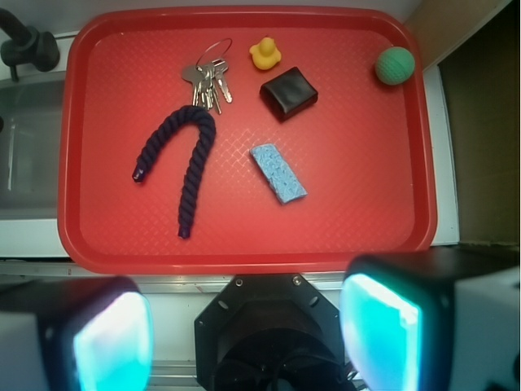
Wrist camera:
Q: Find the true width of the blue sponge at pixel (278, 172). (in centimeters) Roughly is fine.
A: 3
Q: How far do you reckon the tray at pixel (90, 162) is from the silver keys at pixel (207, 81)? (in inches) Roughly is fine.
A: 6
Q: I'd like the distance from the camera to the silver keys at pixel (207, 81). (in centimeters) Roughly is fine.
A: 30
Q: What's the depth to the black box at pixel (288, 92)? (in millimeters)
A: 284
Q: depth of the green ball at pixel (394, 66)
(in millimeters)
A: 283
